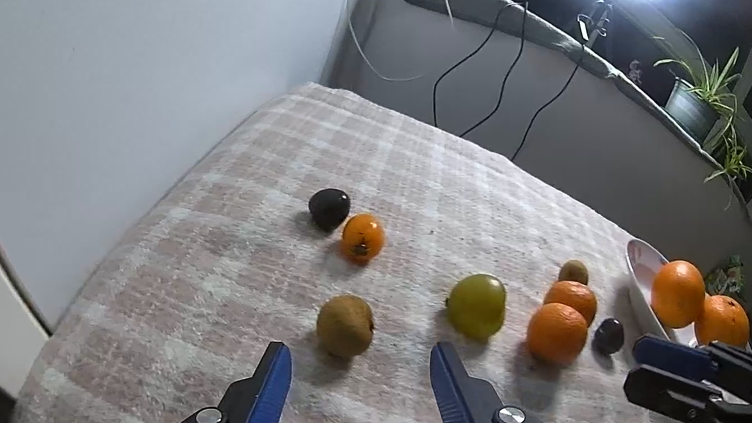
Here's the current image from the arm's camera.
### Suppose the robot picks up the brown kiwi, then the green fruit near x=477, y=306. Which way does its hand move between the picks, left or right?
right

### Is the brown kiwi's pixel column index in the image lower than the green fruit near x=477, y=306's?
yes

